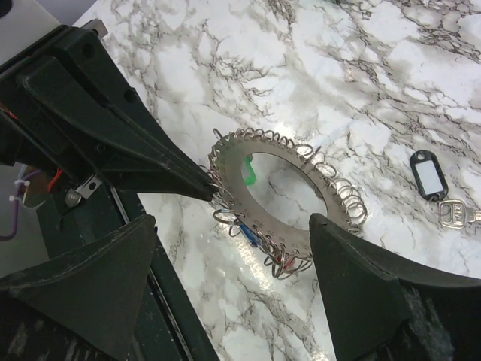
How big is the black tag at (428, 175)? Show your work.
Physical size ≈ 4.8 cm
Endpoints: (420, 151), (437, 200)
Size in pixels = √((437 - 420)² + (200 - 151)²) = 52 px
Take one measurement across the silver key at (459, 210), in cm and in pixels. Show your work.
Physical size ≈ 2.5 cm
Endpoints: (459, 200), (459, 229)
Size in pixels = 229 - 200 = 29 px
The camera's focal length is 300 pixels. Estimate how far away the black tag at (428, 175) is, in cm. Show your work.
Distance = focal length · physical size / size in pixels = 300 · 4.8 / 52 = 27.7 cm
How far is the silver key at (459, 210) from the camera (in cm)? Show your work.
Distance = focal length · physical size / size in pixels = 300 · 2.5 / 29 = 25.9 cm
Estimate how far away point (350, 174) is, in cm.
29.4
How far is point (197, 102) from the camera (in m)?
0.393
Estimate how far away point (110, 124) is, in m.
0.174
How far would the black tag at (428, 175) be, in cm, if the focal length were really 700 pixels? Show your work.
Distance = focal length · physical size / size in pixels = 700 · 4.8 / 52 = 64.6 cm
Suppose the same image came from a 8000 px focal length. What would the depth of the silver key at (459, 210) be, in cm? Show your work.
Distance = focal length · physical size / size in pixels = 8000 · 2.5 / 29 = 689.7 cm
